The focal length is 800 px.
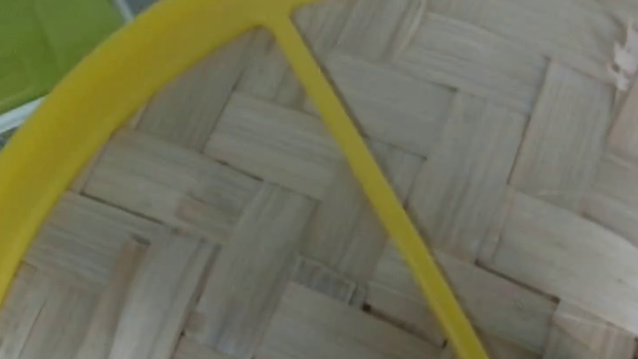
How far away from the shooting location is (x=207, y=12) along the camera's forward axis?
16.4 centimetres

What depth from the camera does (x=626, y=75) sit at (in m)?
0.170

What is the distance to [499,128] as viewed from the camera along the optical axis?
163 mm

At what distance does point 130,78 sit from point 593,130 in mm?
92

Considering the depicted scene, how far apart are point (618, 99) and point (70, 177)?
0.363 feet

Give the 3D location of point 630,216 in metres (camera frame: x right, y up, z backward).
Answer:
(0.060, -0.007, -0.158)

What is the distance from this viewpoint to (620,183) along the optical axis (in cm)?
16.1

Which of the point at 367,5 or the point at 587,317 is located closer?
the point at 587,317

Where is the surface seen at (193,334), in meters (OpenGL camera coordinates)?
(-0.023, -0.029, -0.146)

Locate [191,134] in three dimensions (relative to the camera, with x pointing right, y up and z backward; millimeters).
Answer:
(-26, 9, -160)

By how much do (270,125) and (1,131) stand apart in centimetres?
21.2

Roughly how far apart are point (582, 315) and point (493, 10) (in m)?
0.065

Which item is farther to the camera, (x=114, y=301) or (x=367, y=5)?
(x=367, y=5)

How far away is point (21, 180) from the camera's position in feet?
0.504

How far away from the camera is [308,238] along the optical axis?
153mm

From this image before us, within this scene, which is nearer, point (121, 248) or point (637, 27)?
point (121, 248)

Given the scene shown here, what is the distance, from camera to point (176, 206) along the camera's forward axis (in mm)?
155

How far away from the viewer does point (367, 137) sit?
16.1 cm

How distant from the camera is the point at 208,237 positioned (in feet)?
0.502

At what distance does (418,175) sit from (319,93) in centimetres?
2.6

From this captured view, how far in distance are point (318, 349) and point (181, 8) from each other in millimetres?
74
